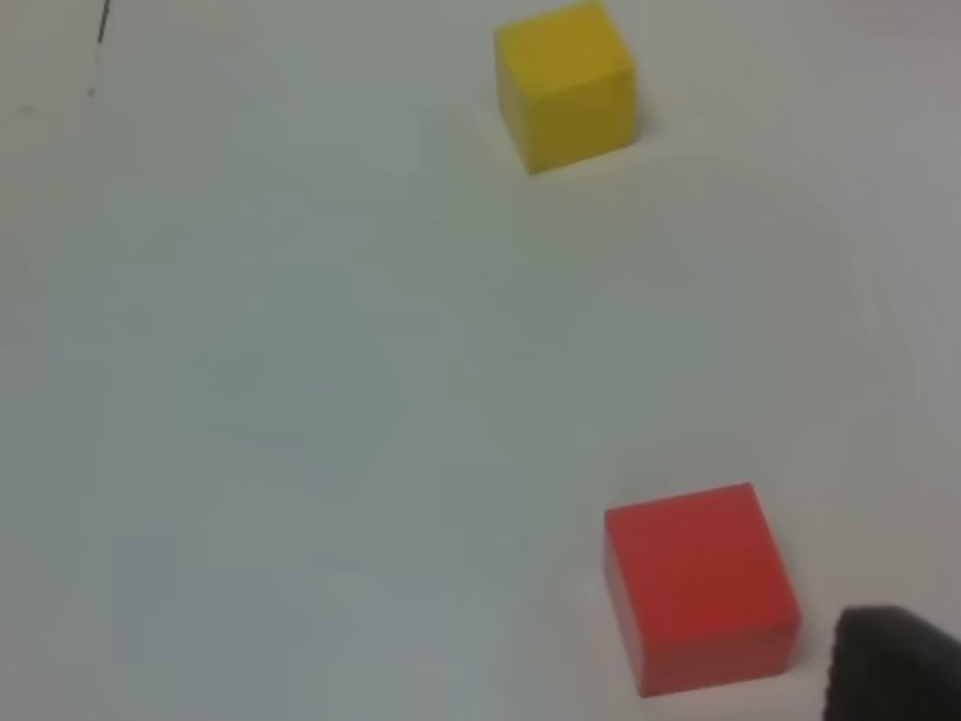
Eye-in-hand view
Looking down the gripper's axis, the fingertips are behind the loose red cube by 0.162 m.
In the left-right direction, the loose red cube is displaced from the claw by 0.097 m to the right.
